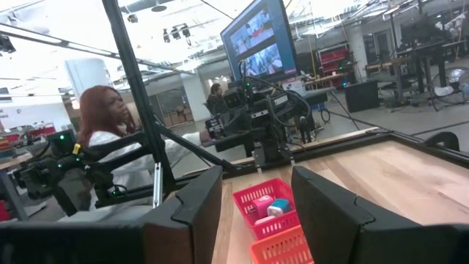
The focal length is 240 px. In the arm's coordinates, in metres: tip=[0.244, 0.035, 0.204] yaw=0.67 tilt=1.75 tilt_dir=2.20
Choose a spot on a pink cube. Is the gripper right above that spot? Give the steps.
Pink cube: at (261, 204)
Spot straight below the gripper: below the image
Error right in the image ≈ 0.002 m
Error up in the image ≈ 0.354 m
Image right, in the arm's axes = (cos(yaw), sin(yaw)) = (cos(0.67), sin(0.67)) = (0.784, 0.621)
Image up, in the arm's axes = (-sin(yaw), cos(yaw)) = (-0.621, 0.784)
Move = error right × image right + error up × image up = 0.002 × (0.784, 0.621) + 0.354 × (-0.621, 0.784) = (-0.218, 0.279) m
Target = tip + move = (0.244, 0.035) + (-0.218, 0.279) = (0.026, 0.314) m
Length of the move = √((-0.218)² + 0.279²) = 0.354 m
Lined up (within 0.02 m)? 0.354 ≥ 0.02, so no
